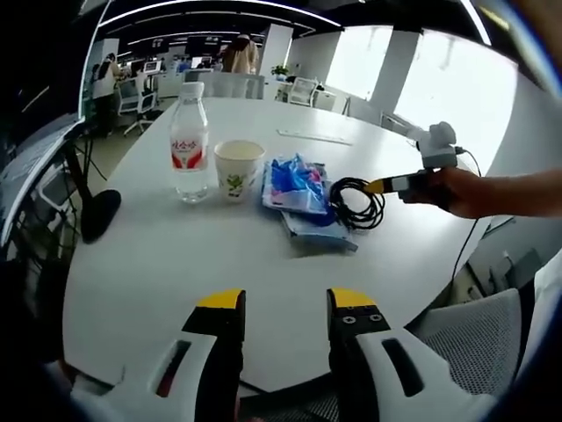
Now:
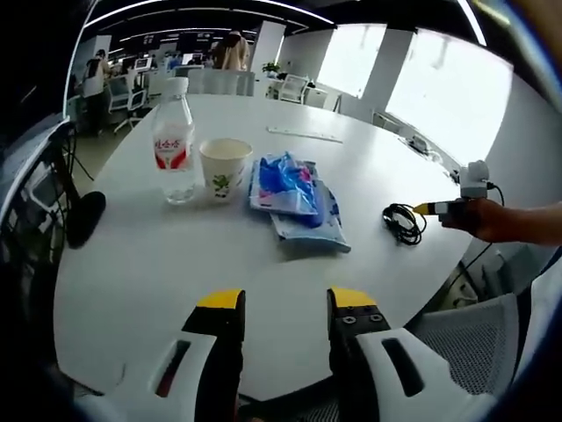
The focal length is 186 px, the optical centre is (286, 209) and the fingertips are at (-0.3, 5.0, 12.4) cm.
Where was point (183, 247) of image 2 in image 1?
[197, 243]
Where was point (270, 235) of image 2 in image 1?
[280, 232]
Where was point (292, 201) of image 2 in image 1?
[303, 200]
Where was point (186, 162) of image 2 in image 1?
[201, 162]
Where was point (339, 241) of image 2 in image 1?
[347, 239]
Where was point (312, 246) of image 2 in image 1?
[321, 243]
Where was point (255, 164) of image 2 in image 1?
[267, 165]
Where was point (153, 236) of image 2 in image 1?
[167, 232]
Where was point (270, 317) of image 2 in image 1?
[276, 312]
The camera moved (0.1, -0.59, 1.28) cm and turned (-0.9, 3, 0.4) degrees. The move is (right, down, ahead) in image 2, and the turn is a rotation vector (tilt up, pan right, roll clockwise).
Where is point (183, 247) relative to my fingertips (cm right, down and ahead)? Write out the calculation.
Match in image 1: (197, 243)
Lens distortion: too large to triangulate
Estimated depth ≈ 19.9 cm
Right of the camera ≈ -12.5 cm
Down from the camera ≈ 4.6 cm
From the fingertips = (right, down, depth) - fingertips = (-12.5, 4.6, 19.9) - (-0.3, 5.0, 12.4) = (-12.2, -0.4, 7.5) cm
Between the fingers? no
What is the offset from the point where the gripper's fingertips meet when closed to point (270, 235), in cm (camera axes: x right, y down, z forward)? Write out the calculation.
Match in image 1: (280, 232)
Lens distortion: small
Corrected for the turn = (280, 232) rotated by (0.9, -3, -0.4) degrees = (270, 229)
Shift in y = 229 - 235 = -6 px, too small to triangulate
Estimated depth ≈ 25.0 cm
Right of the camera = (x - centre x) · depth / focal length = (270 - 286) · 25.0 / 186 = -2.2 cm
Down from the camera = (y - centre y) · depth / focal length = (235 - 209) · 25.0 / 186 = 3.5 cm
From the fingertips = (right, down, depth) - fingertips = (-2.2, 3.5, 25.0) - (-0.3, 5.0, 12.4) = (-1.9, -1.5, 12.6) cm
Between the fingers? no
